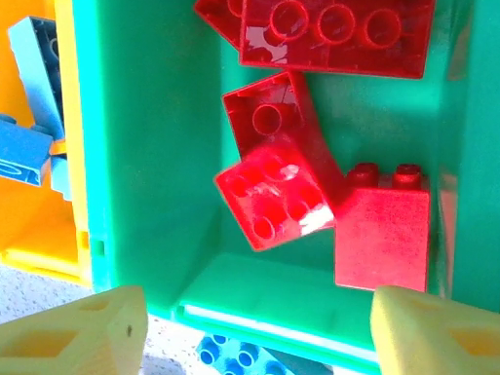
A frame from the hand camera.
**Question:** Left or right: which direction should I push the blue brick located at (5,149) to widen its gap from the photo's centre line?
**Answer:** left

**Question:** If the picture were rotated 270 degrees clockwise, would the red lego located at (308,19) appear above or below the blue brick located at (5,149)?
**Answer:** above

